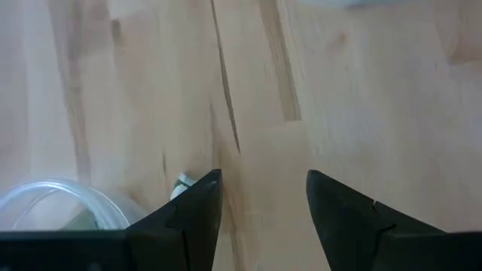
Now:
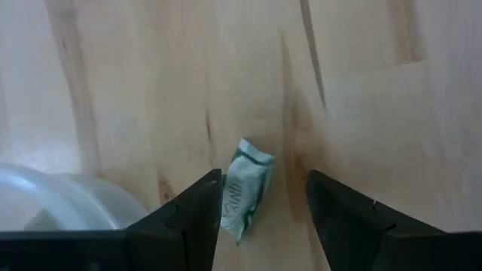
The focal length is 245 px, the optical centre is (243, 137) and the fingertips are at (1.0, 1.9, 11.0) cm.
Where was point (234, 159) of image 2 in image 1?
[175, 187]
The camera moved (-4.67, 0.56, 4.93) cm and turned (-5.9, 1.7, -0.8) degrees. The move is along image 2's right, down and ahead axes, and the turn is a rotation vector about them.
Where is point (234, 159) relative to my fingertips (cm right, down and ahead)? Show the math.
In image 1: (175, 187)
Lens distortion: small
With the camera's turn undone = (175, 187) rotated by (5.9, -1.7, 0.8) degrees = (168, 160)
Shift in x = 168 − 234 = -66 px
Pixels from centre = 168 − 243 = -75 px
Depth = (focal length × move right − pixels from centre × move ahead) / shift = (245 × (-4.67) − (-75) × 4.93) / (-66) = (-1144.15 − (-369.75)) / (-66) = -774.4 / (-66) = 11.7 cm
Right of the camera = (x − centre x) × depth / focal length = (234 − 243) × 11.7 / 245 = -0.4 cm
Down from the camera = (y − centre y) × depth / focal length = (159 − 137) × 11.7 / 245 = 1.1 cm
From the fingertips = (right, down, depth) − fingertips = (-0.4, 1.1, 11.7) − (1.0, 1.9, 11.0) = (-1.4, -0.8, 0.7) cm
Would closing now pinch that exact spot? maybe
